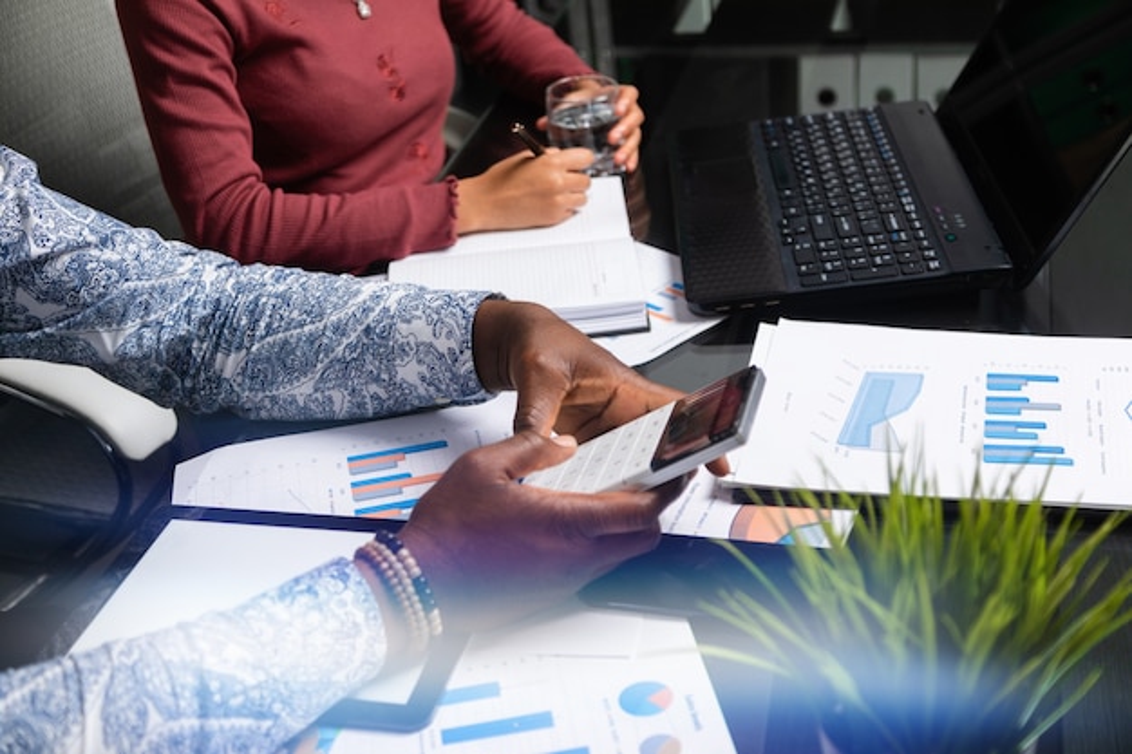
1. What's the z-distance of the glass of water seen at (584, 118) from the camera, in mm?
Approx. 1578 millimeters.
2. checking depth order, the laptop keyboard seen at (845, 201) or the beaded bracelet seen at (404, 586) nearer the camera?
The beaded bracelet.
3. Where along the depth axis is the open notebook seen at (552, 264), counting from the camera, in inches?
Approx. 53.8 inches.
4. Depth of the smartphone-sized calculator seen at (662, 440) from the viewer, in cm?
Approx. 105.5 centimeters.
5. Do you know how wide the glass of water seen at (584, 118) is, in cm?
Approx. 6.7 centimeters.
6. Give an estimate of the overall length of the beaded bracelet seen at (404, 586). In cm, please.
Approx. 7.0 centimeters.
